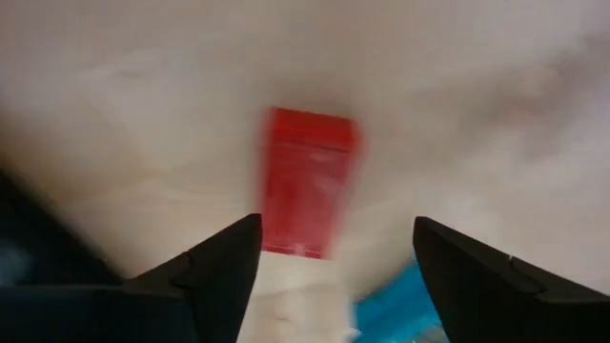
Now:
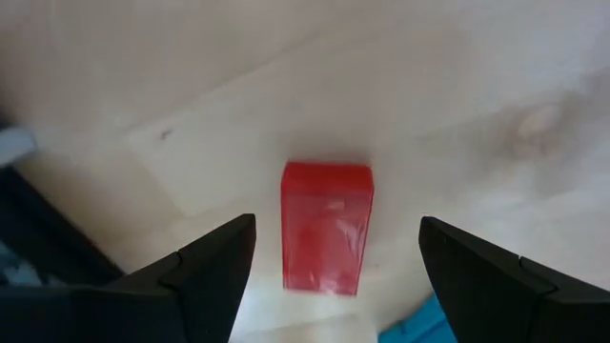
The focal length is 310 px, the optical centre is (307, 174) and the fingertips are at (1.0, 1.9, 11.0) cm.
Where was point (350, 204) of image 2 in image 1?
[334, 158]
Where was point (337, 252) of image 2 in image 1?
[316, 209]
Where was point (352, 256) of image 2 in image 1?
[331, 215]
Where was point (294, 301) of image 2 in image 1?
[266, 266]
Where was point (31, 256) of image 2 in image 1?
out of view
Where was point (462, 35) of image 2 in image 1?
out of view
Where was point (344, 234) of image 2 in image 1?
[325, 191]
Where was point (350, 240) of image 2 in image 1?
[330, 197]
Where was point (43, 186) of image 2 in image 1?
out of view
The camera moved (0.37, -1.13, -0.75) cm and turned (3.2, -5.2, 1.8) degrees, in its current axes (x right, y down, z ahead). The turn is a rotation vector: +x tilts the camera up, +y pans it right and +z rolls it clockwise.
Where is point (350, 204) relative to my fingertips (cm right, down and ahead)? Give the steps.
Same point in image 1: (334, 158)
Lens distortion: small
With the camera's turn undone = (334, 158) rotated by (-3.2, 5.2, -1.8) degrees = (362, 174)
Shift in y = 174 - 204 = -30 px
Pixels from centre = 174 - 174 = 0 px
Depth = (focal length * move down - pixels from centre * move ahead) / shift = (310 * (-1.13) - 0 * (-0.75)) / (-30) = (-350.3 - 0) / (-30) = -350.3 / (-30) = 11.7 cm
Right of the camera = (x - centre x) * depth / focal length = (350 - 307) * 11.7 / 310 = 1.6 cm
Down from the camera = (y - centre y) * depth / focal length = (204 - 174) * 11.7 / 310 = 1.1 cm
Offset = (right, down, depth) - fingertips = (1.6, 1.1, 11.7) - (1.0, 1.9, 11.0) = (0.6, -0.8, 0.7) cm
Between the fingers? maybe
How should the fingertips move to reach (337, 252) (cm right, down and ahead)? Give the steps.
Same point in image 1: (316, 209)
Lens distortion: small
With the camera's turn undone = (316, 209) rotated by (-3.2, 5.2, -1.8) degrees = (346, 226)
Shift in y = 226 - 252 = -26 px
Pixels from centre = 226 - 174 = 52 px
Depth = (focal length * move down - pixels from centre * move ahead) / shift = (310 * (-1.13) - 52 * (-0.75)) / (-26) = (-350.3 - (-39)) / (-26) = -311.3 / (-26) = 12.0 cm
Right of the camera = (x - centre x) * depth / focal length = (337 - 307) * 12.0 / 310 = 1.2 cm
Down from the camera = (y - centre y) * depth / focal length = (252 - 174) * 12.0 / 310 = 3.0 cm
Offset = (right, down, depth) - fingertips = (1.2, 3.0, 12.0) - (1.0, 1.9, 11.0) = (0.2, 1.1, 1.0) cm
Between the fingers? maybe
